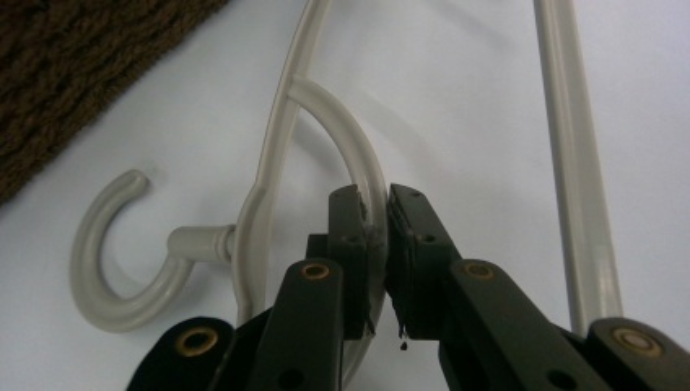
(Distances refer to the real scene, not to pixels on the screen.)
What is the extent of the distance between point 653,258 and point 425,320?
114 mm

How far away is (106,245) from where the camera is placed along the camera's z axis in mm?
149

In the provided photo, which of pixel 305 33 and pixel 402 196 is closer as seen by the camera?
pixel 402 196

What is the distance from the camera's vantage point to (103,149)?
0.157 meters

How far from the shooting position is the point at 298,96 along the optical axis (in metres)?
0.134

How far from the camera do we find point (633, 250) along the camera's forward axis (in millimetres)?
135

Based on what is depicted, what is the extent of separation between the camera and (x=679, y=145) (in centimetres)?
14.2

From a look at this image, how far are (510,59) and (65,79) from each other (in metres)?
0.180

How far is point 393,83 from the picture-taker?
0.155 metres

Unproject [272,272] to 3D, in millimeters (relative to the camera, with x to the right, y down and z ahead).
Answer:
(-27, 29, 132)

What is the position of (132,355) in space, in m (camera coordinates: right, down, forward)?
(-0.084, 0.064, 0.140)

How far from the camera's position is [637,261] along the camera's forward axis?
13.4 centimetres

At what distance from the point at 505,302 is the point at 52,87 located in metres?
0.163

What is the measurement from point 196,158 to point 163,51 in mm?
52

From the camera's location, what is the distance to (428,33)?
0.523ft

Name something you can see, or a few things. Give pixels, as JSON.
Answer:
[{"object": "pale plastic hanger", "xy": [269, 171]}]

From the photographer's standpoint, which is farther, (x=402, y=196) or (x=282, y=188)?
(x=282, y=188)

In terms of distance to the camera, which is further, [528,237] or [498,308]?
[528,237]
